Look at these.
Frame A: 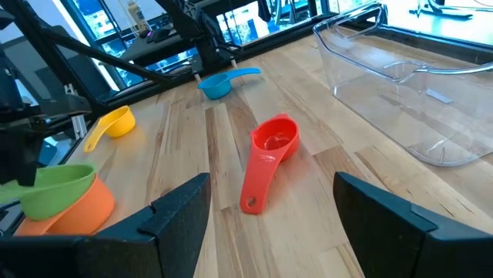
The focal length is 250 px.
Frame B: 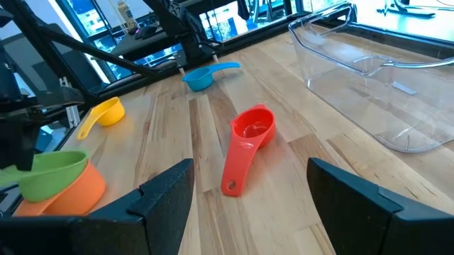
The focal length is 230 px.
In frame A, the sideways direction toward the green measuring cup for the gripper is left.
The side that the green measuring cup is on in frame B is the left.
